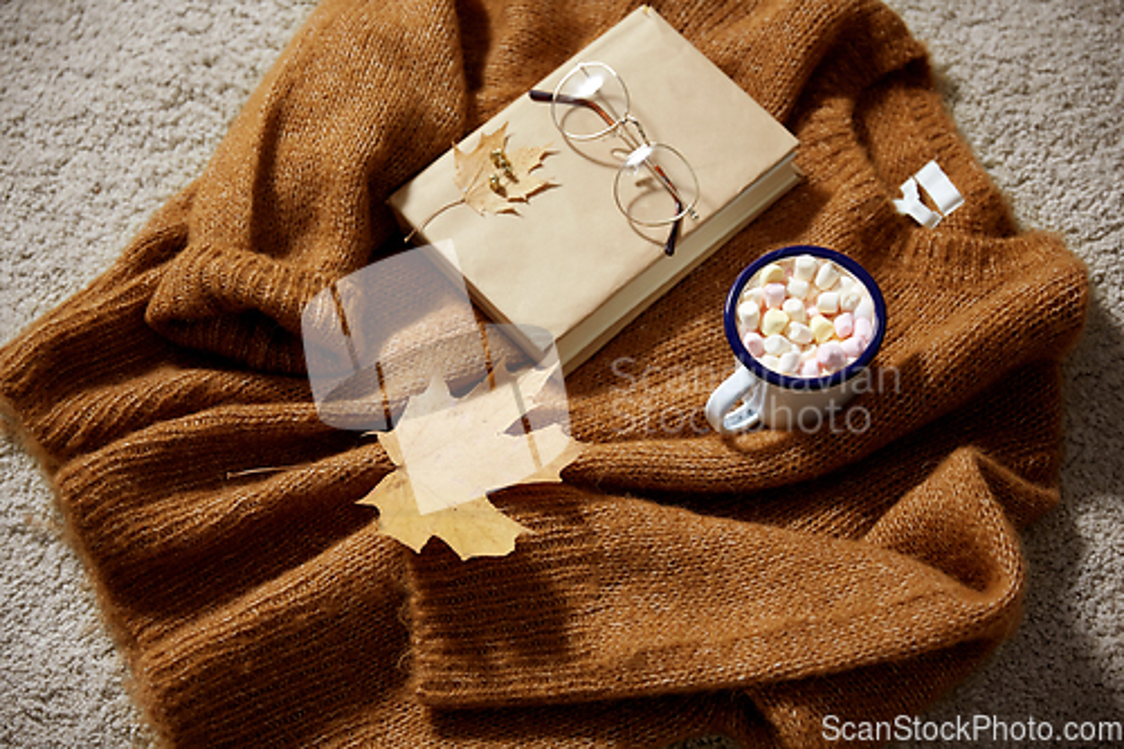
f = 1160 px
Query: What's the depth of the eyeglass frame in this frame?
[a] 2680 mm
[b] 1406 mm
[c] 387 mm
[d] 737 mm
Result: [d]
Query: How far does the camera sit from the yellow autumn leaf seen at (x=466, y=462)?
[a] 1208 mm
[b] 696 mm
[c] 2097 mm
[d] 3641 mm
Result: [b]
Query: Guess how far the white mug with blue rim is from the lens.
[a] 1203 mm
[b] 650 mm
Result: [b]
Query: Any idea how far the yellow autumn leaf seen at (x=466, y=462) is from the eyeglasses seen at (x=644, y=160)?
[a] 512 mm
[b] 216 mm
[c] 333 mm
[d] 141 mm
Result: [b]
